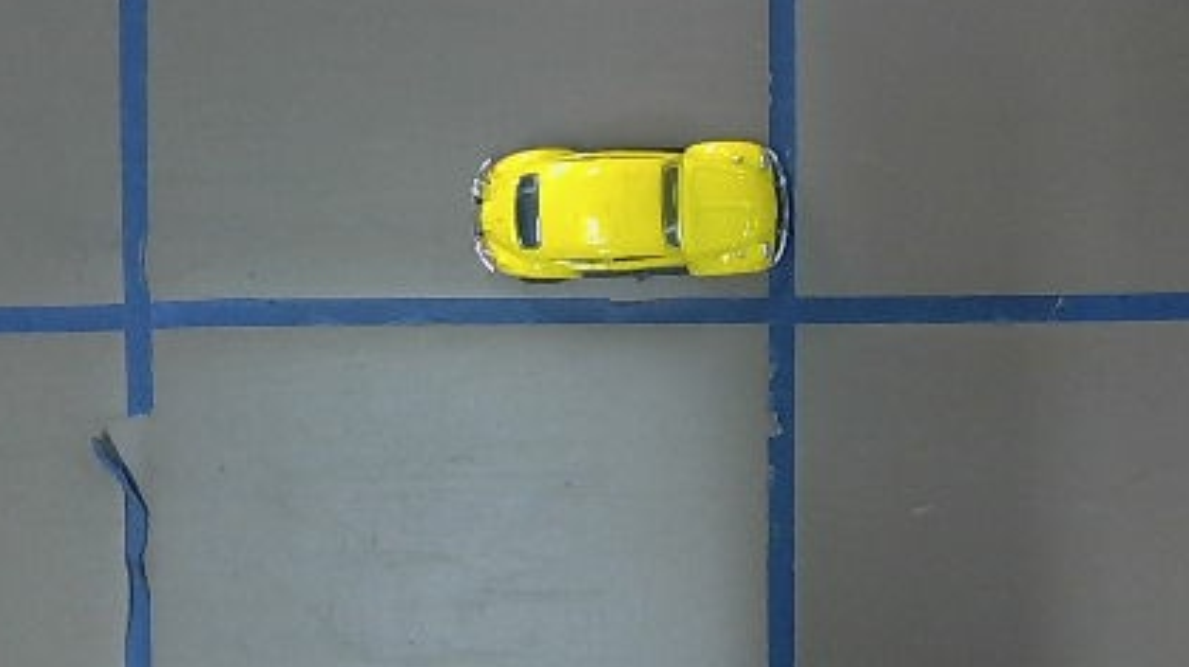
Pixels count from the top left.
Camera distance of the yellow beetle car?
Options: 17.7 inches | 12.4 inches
17.7 inches
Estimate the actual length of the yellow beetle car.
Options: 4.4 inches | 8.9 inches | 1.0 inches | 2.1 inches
4.4 inches
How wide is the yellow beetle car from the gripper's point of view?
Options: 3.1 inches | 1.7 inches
1.7 inches
